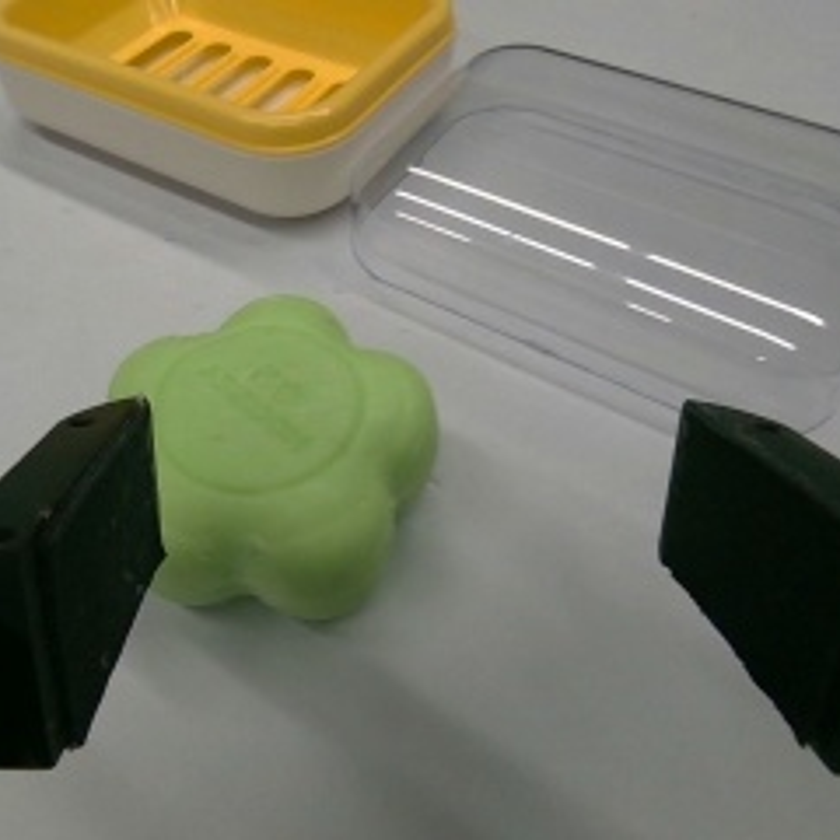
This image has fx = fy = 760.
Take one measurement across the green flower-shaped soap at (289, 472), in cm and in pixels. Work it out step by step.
Physical span ~ 6.4 cm
Opposite edges: (249, 305), (325, 621)
Span in pixels = sqrt((325 - 249)**2 + (621 - 305)**2) = 325 px
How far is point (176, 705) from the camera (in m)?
0.141
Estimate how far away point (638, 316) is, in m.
0.194
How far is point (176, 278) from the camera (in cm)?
20.8
